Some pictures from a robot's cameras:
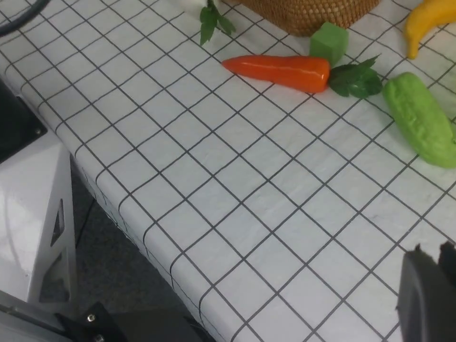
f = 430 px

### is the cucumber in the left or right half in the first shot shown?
Right

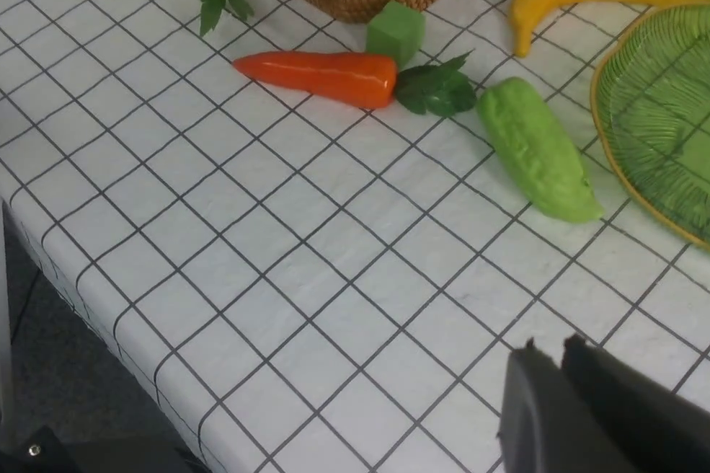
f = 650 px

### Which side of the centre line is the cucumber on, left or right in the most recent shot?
Right

